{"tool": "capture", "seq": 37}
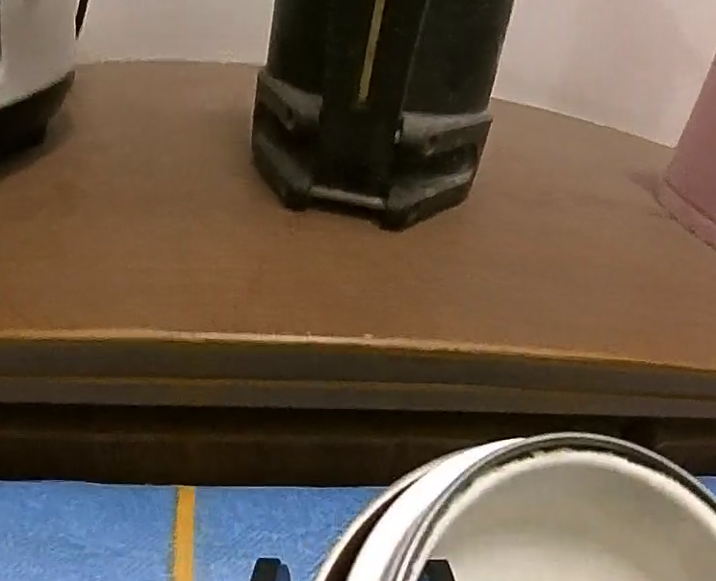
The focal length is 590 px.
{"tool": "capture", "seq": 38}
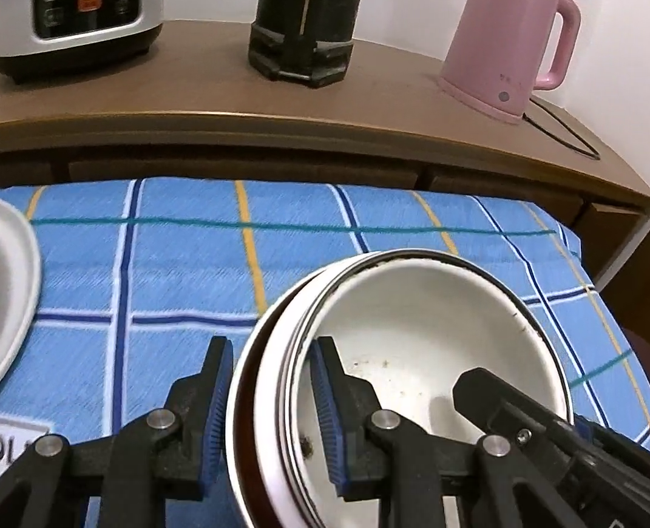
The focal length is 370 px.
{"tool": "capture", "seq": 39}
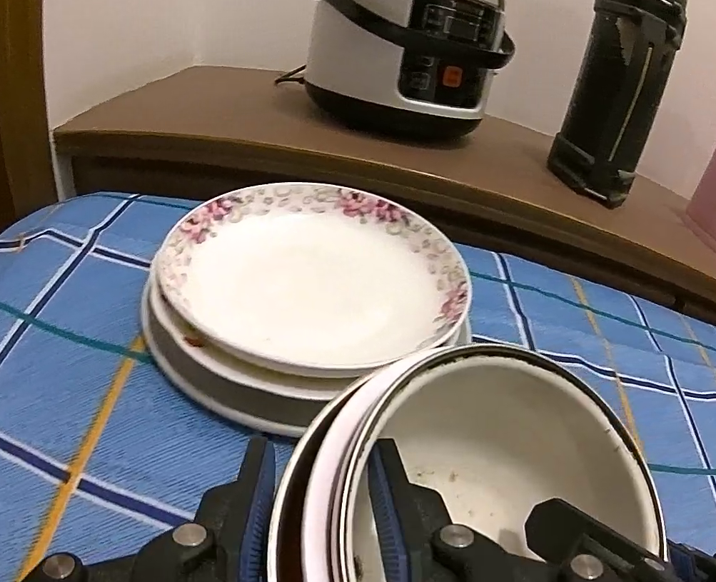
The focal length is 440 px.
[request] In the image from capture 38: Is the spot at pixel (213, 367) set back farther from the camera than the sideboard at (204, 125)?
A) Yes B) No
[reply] B) No
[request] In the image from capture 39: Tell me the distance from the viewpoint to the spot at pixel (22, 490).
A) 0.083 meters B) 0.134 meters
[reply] B) 0.134 meters
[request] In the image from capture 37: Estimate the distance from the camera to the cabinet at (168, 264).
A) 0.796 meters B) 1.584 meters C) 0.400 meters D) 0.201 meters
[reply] D) 0.201 meters
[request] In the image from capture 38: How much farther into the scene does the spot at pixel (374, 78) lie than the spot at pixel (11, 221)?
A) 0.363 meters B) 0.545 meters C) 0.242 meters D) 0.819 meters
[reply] C) 0.242 meters
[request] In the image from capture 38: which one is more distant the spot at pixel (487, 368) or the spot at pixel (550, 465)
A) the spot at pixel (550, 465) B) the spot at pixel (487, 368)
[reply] B) the spot at pixel (487, 368)
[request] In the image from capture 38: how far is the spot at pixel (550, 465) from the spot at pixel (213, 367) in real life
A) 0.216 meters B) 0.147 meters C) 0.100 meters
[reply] C) 0.100 meters
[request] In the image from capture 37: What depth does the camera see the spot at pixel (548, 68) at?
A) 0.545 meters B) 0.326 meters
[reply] A) 0.545 meters
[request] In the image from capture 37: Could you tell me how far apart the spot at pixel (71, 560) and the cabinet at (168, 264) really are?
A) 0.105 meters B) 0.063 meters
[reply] A) 0.105 meters
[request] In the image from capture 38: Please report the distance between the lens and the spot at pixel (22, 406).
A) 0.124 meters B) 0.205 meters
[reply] A) 0.124 meters
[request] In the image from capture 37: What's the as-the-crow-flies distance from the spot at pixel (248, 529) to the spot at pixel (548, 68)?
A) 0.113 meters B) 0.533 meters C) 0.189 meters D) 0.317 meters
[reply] B) 0.533 meters
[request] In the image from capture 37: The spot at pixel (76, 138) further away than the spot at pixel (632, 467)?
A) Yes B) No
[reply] A) Yes
